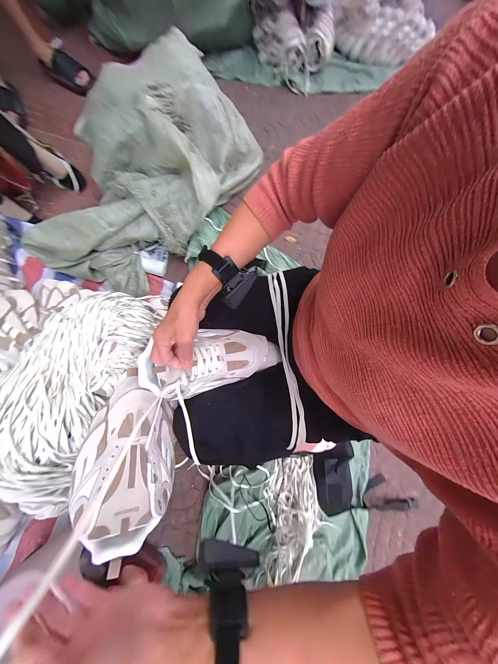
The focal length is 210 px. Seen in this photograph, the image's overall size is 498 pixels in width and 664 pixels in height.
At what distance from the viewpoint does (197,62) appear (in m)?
0.748

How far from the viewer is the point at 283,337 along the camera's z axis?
1.492 ft

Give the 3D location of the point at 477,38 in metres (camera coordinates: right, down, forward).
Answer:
(0.137, -0.175, 0.126)

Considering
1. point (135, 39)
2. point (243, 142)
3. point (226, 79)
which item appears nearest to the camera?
point (243, 142)

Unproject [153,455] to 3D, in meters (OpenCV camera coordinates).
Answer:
(-0.174, 0.224, 0.385)

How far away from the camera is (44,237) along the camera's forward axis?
25.71 inches

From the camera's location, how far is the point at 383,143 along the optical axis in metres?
0.182

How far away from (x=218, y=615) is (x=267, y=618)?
0.045 m

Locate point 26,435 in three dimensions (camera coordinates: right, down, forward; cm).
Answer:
(-43.3, 20.2, 41.2)

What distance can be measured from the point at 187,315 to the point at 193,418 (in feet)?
0.691

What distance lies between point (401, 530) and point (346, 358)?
82.4 cm

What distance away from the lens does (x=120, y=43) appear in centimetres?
93.5

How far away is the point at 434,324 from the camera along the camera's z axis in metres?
0.161

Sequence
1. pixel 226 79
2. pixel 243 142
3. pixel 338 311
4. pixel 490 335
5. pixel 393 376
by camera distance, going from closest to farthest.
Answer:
pixel 490 335 < pixel 393 376 < pixel 338 311 < pixel 243 142 < pixel 226 79

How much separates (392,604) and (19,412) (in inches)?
24.71

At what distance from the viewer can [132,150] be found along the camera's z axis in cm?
67.7

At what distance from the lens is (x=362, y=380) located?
0.730 feet

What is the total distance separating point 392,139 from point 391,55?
152.2 cm

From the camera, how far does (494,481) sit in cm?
13.6

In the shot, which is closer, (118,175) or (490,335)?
(490,335)

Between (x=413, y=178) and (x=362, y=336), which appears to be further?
(x=362, y=336)

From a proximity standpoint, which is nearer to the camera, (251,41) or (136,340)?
(136,340)

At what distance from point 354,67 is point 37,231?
63.33 inches
